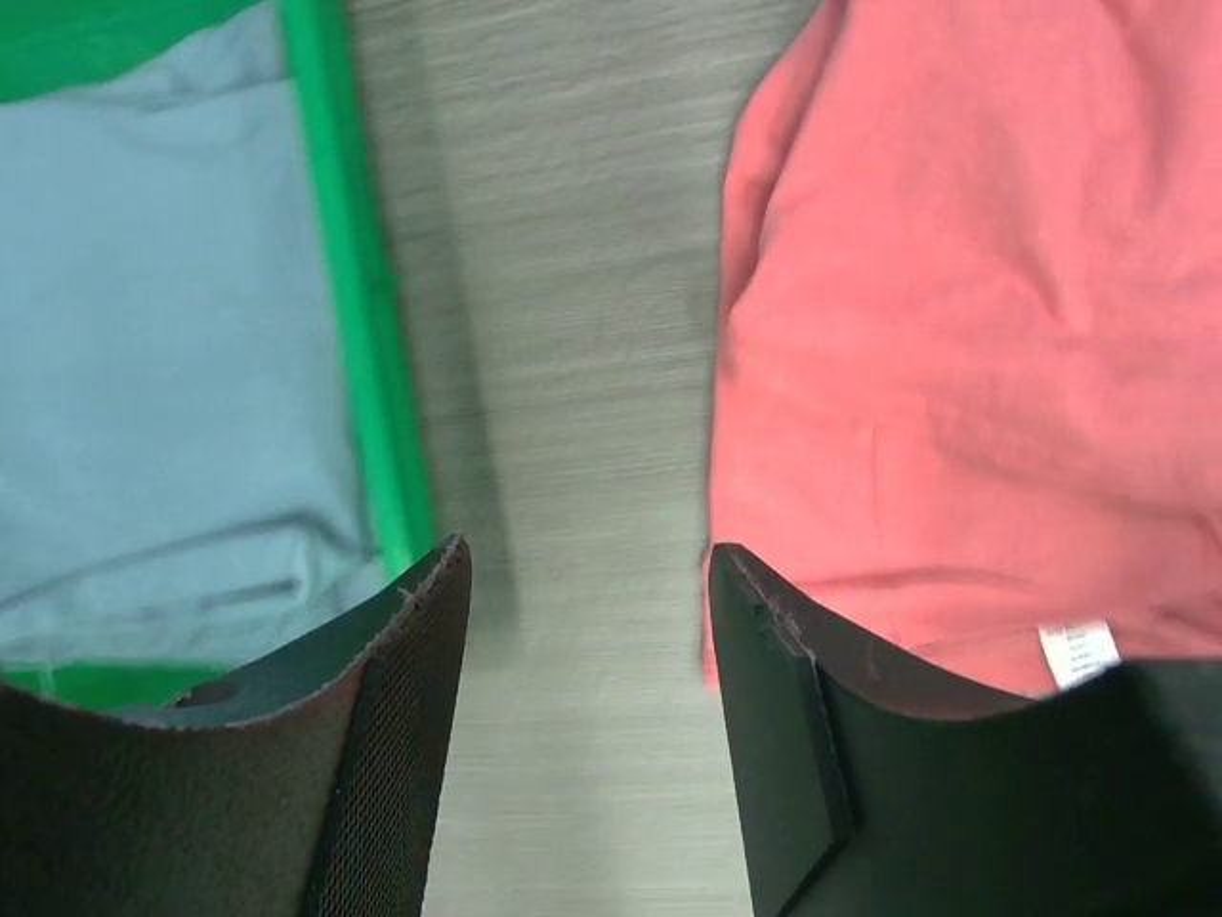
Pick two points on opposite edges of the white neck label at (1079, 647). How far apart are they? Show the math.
True size ≈ 2.7 cm
Edge pixels: (1047, 660), (1111, 636)
Size in the image = √((1111 - 1047)² + (660 - 636)²) = 68 px
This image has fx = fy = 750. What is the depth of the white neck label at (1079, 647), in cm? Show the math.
Distance = focal length × true size / size in the image = 750 × 2.7 / 68 = 29.8 cm
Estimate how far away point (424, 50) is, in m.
0.315
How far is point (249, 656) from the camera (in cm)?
34.3
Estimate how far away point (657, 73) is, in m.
0.302
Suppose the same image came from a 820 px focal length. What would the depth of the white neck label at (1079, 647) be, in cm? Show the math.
Distance = focal length × true size / size in the image = 820 × 2.7 / 68 = 32.6 cm
